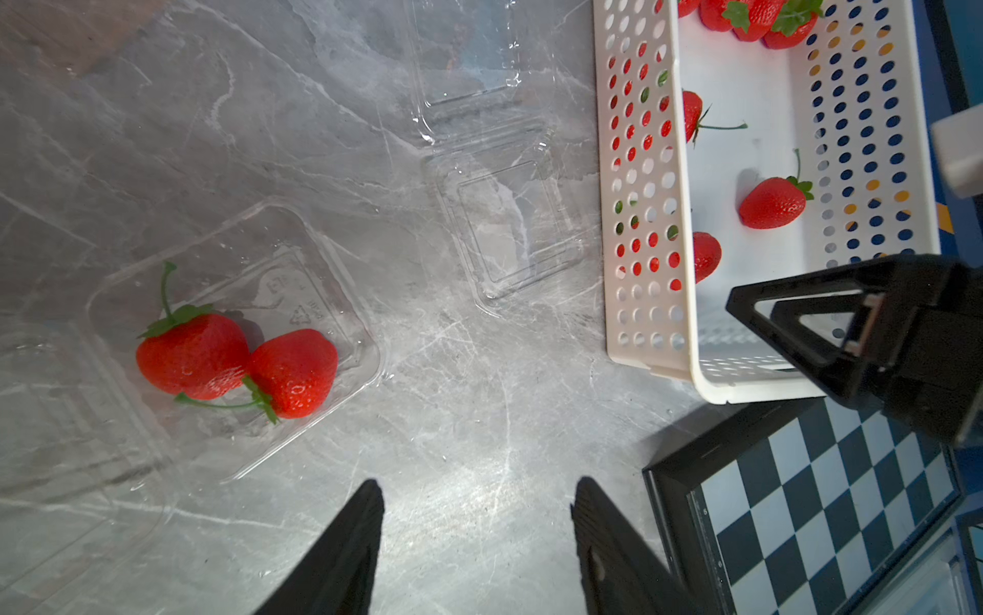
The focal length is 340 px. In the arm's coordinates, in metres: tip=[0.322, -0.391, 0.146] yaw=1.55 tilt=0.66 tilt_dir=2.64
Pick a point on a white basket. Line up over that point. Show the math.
White basket: at (644, 213)
Where the gripper would land: (413, 411)
Gap right in the image ≈ 0.137 m
Gap up in the image ≈ 0.117 m
Image right, in the arm's axes = (cos(yaw), sin(yaw)) = (cos(1.55), sin(1.55)) = (0.021, 1.000)
Image up, in the arm's axes = (-sin(yaw), cos(yaw)) = (-1.000, 0.021)
Move = gap right × image right + gap up × image up = 0.137 × (0.021, 1.000) + 0.117 × (-1.000, 0.021) = (-0.114, 0.139) m
Goal = tip + move = (0.322, -0.391) + (-0.114, 0.139) = (0.208, -0.252) m
Distance to move = √((-0.114)² + 0.139²) = 0.180 m
Lined up to begin with (within 0.02 m)? 0.180 ≥ 0.02, so no
